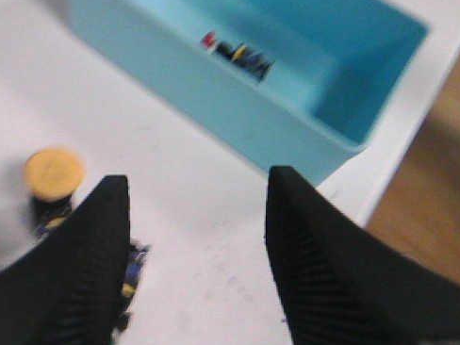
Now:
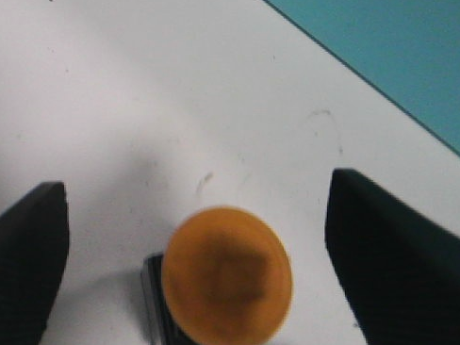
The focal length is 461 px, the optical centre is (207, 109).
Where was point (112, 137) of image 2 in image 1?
[17, 145]
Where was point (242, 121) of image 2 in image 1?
[101, 135]
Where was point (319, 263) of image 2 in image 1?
[139, 209]
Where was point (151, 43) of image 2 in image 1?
[46, 93]
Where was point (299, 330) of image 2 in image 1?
hidden
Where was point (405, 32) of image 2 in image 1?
[189, 79]
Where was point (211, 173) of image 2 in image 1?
hidden
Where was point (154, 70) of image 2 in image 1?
[47, 107]
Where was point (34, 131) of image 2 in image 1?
out of view
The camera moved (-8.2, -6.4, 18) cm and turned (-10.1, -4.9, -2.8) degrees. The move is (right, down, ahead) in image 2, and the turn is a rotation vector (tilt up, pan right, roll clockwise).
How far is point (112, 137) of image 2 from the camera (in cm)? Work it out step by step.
Same point in image 1: (17, 145)
Lens distortion: small
With the camera's turn undone = (17, 145) rotated by (10.1, 4.9, 2.8) degrees = (62, 55)
Disparity in y = 55 - 137 = -82 px
Pixels from centre = 55 - 109 = -54 px
Depth = (focal length * move down - pixels from centre * move ahead) / disparity = (461 * (-6.4) - (-54) * 18) / (-82) = (-2950.4 - (-972)) / (-82) = -1978.4 / (-82) = 24.1 cm
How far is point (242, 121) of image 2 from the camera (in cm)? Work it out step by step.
Same point in image 1: (101, 135)
Lens distortion: small
With the camera's turn undone = (101, 135) rotated by (10.1, 4.9, 2.8) degrees = (142, 49)
Disparity in x = 142 - 242 = -100 px
Pixels from centre = 142 - 207 = -65 px
Depth = (focal length * move right - pixels from centre * move ahead) / disparity = (461 * (-8.2) - (-65) * 18) / (-100) = (-3780.2 - (-1170)) / (-100) = -2610.2 / (-100) = 26.1 cm
